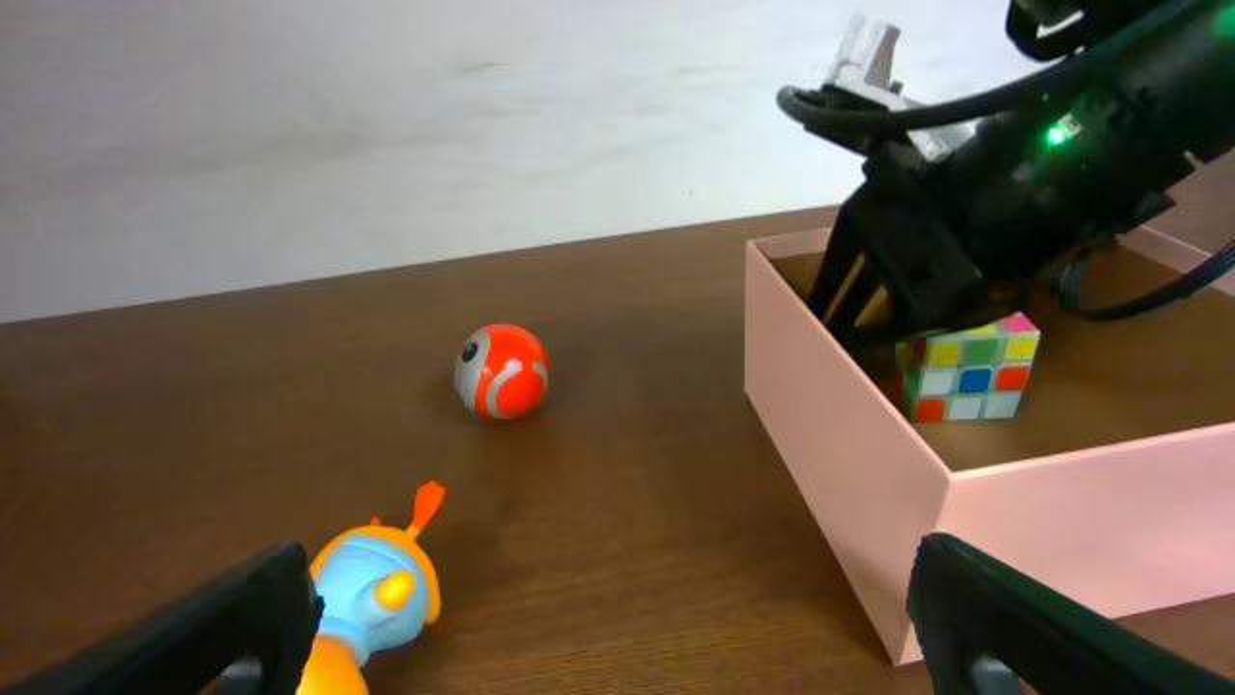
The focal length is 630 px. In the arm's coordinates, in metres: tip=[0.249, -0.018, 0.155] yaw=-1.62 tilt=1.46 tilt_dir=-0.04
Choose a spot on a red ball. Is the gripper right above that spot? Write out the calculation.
Red ball: at (504, 358)
Where the gripper would land: below the picture
Gap right in the picture ~ -0.082 m
Gap up in the picture ~ 0.253 m
Picture right, in the arm's axes = (cos(yaw), sin(yaw)) = (cos(-1.62), sin(-1.62)) = (-0.049, -0.999)
Picture up, in the arm's axes = (-sin(yaw), cos(yaw)) = (0.999, -0.049)
Move = gap right * picture right + gap up * picture up = -0.082 * (-0.049, -0.999) + 0.253 * (0.999, -0.049) = (0.257, 0.070) m
Goal = tip + move = (0.249, -0.018) + (0.257, 0.070) = (0.506, 0.052) m
Distance to move = sqrt(0.257**2 + 0.070**2) = 0.266 m
Lined up (within 0.02 m)? 0.266 >= 0.02, so no
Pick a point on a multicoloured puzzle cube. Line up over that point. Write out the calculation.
Multicoloured puzzle cube: at (961, 369)
Where the gripper would land: below the picture
Gap right in the picture ~ 0.169 m
Gap up in the picture ~ 0.211 m
Picture right, in the arm's axes = (cos(yaw), sin(yaw)) = (cos(-1.62), sin(-1.62)) = (-0.049, -0.999)
Picture up, in the arm's axes = (-sin(yaw), cos(yaw)) = (0.999, -0.049)
Move = gap right * picture right + gap up * picture up = 0.169 * (-0.049, -0.999) + 0.211 * (0.999, -0.049) = (0.203, -0.179) m
Goal = tip + move = (0.249, -0.018) + (0.203, -0.179) = (0.452, -0.197) m
Distance to move = sqrt(0.203**2 + (-0.179)**2) = 0.271 m
Already lined up (within 0.02 m)? 0.271 >= 0.02, so no
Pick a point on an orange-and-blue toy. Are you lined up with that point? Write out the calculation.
Orange-and-blue toy: at (375, 578)
Where the gripper would land: below the picture
Gap right in the picture ~ -0.109 m
Gap up in the picture ~ 0.098 m
Picture right, in the arm's axes = (cos(yaw), sin(yaw)) = (cos(-1.62), sin(-1.62)) = (-0.049, -0.999)
Picture up, in the arm's axes = (-sin(yaw), cos(yaw)) = (0.999, -0.049)
Move = gap right * picture right + gap up * picture up = -0.109 * (-0.049, -0.999) + 0.098 * (0.999, -0.049) = (0.103, 0.104) m
Goal = tip + move = (0.249, -0.018) + (0.103, 0.104) = (0.352, 0.086) m
Distance to move = sqrt(0.103**2 + 0.104**2) = 0.146 m
Lined up (within 0.02 m)? 0.146 >= 0.02, so no
